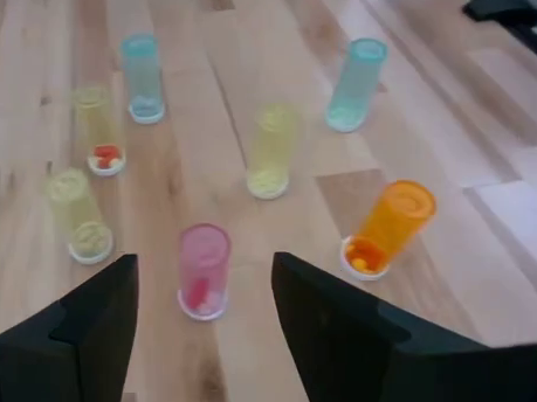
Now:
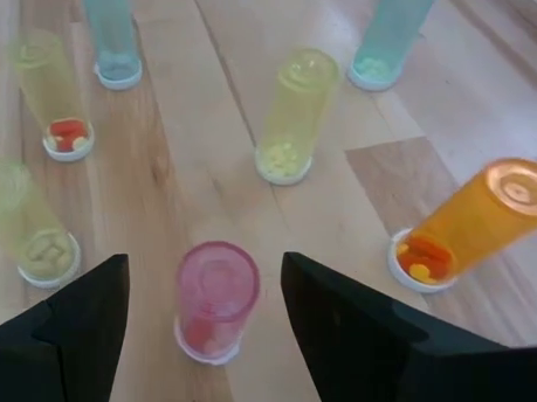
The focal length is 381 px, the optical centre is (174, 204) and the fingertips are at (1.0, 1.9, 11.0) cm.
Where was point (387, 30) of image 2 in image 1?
[349, 89]
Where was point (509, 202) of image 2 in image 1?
[403, 210]
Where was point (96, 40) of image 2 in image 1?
[131, 87]
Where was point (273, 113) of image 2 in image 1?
[256, 147]
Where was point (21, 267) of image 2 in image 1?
[71, 246]
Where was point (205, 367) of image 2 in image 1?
[198, 322]
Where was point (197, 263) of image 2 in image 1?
[192, 237]
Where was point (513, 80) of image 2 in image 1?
[453, 127]
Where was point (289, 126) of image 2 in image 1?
[269, 157]
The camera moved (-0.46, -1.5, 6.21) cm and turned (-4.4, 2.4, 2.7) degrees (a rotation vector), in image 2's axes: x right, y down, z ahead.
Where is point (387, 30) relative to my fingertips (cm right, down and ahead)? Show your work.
Same point in image 1: (349, 89)
Lens distortion: small
Without the rotation = (349, 89) rotated by (4.4, -2.4, -2.7) degrees = (328, 51)
Disparity in x = 328 − 387 = -59 px
Pixels from centre = 328 − 174 = 154 px
Depth = (focal length × move right − pixels from centre × move ahead) ÷ disparity = (381 × (-0.46) − 154 × 6.21) ÷ (-59) = (-175.26 − 956.34) ÷ (-59) = -1131.6 ÷ (-59) = 19.2 cm
Right of the camera ≈ 10.9 cm
Down from the camera ≈ -8.9 cm
From the fingertips = (right, down, depth) − fingertips = (10.9, -8.9, 19.2) − (1.0, 1.9, 11.0) = (9.9, -10.8, 8.2) cm
Is that point where the fingertips would close? no
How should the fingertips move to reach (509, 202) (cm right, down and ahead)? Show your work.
Same point in image 1: (403, 210)
Lens distortion: small
Without the rotation = (403, 210) rotated by (4.4, -2.4, -2.7) degrees = (382, 171)
Disparity in x = 382 − 509 = -127 px
Pixels from centre = 382 − 174 = 208 px
Depth = (focal length × move right − pixels from centre × move ahead) ÷ disparity = (381 × (-0.46) − 208 × 6.21) ÷ (-127) = (-175.26 − 1291.68) ÷ (-127) = -1466.94 ÷ (-127) = 11.6 cm
Right of the camera ≈ 10.4 cm
Down from the camera ≈ -0.1 cm
From the fingertips = (right, down, depth) − fingertips = (10.4, -0.1, 11.6) − (1.0, 1.9, 11.0) = (9.4, -2.0, 0.6) cm
Is that point where the fingertips would close? no
